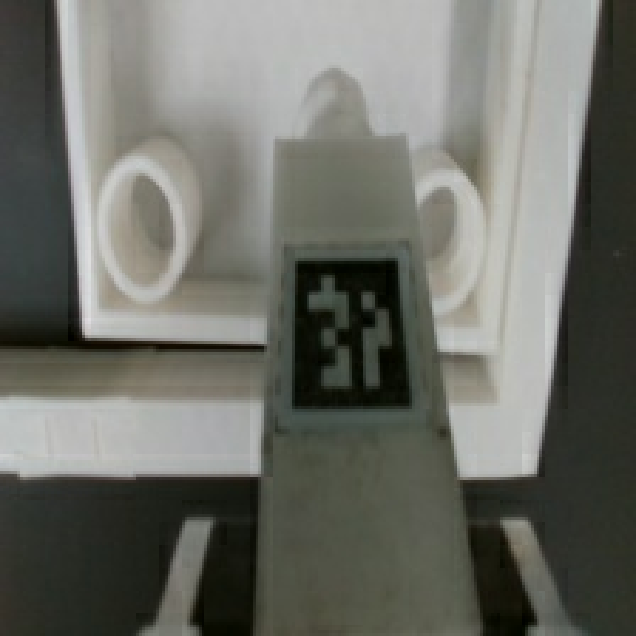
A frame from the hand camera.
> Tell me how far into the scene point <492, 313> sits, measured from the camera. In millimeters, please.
It's 181 mm away.
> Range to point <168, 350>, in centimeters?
20.6 cm from the camera.
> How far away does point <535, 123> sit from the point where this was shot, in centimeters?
It's roughly 16.6 cm from the lens.
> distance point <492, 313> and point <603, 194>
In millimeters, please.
roughly 66 mm
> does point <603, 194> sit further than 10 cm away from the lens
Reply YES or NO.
YES.
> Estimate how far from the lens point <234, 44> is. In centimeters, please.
Around 18.7 cm.
